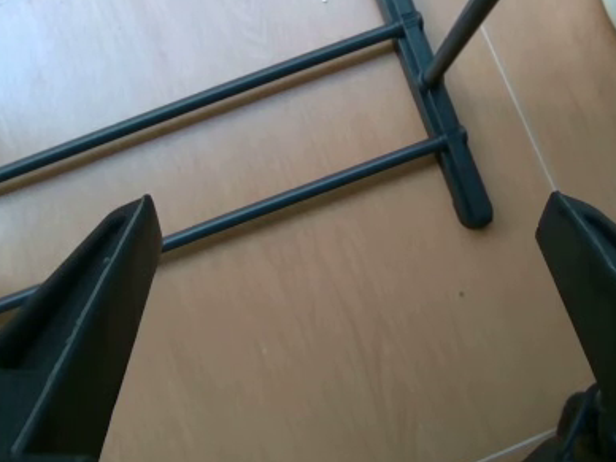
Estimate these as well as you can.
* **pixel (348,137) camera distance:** 69.3 centimeters
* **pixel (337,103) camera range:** 69.5 centimeters
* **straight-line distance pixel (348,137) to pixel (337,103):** 4.8 centimeters
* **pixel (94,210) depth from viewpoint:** 68.9 centimeters
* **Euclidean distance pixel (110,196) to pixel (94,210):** 2.8 centimeters
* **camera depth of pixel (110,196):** 69.0 centimeters
